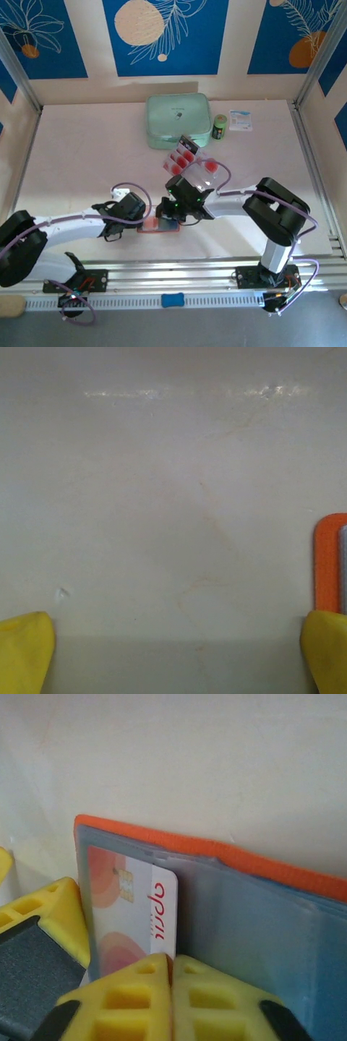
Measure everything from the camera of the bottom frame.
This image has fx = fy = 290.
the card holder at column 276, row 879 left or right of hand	right
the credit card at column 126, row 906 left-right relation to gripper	left
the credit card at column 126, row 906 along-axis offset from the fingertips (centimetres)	2
